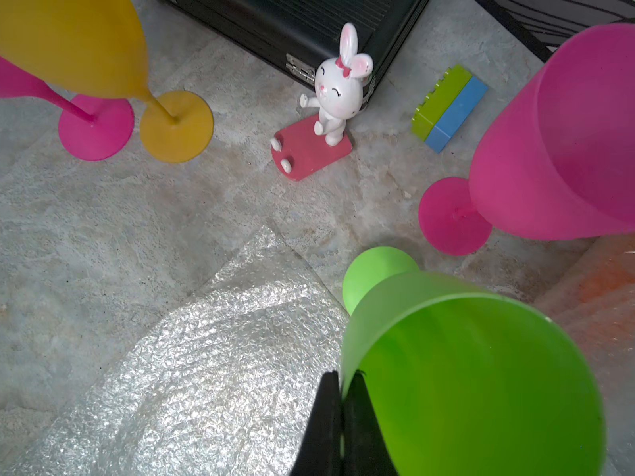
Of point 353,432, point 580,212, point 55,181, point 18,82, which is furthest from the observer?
point 55,181

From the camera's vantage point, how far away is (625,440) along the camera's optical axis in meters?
0.207

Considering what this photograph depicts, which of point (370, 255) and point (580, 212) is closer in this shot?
point (580, 212)

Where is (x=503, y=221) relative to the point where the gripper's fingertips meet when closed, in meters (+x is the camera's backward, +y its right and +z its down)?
(-0.046, 0.096, -0.059)

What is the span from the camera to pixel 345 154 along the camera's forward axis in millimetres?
267

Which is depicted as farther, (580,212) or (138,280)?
(138,280)

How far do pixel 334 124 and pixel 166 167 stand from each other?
172 millimetres

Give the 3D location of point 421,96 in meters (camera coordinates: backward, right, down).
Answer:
(-0.275, 0.111, -0.140)

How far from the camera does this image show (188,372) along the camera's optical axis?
250 mm

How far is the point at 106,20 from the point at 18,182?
0.695 feet

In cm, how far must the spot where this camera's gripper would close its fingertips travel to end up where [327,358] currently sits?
16.0

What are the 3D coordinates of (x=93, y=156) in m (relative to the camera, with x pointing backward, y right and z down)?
(-0.278, -0.219, -0.075)

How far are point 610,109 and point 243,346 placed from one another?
0.289 meters

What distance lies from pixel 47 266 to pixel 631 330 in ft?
1.561

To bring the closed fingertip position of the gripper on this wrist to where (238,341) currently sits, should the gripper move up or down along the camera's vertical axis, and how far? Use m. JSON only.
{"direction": "down", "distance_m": 0.038}

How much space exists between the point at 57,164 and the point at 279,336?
0.269m

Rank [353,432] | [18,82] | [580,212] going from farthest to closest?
[18,82] > [580,212] > [353,432]

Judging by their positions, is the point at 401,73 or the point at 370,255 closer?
the point at 370,255

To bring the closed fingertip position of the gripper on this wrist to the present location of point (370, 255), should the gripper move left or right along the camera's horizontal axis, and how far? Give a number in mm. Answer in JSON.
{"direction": "right", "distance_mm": 43}

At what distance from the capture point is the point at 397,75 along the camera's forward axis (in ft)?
0.913

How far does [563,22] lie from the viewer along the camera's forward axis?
25.9cm

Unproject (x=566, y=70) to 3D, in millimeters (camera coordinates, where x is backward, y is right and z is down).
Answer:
(-115, 115, -72)

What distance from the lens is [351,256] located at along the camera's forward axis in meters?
0.257

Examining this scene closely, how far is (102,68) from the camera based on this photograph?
18.0 cm

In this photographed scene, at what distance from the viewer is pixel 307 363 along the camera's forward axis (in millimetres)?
247

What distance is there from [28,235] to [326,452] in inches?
13.66

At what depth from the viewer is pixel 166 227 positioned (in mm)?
267
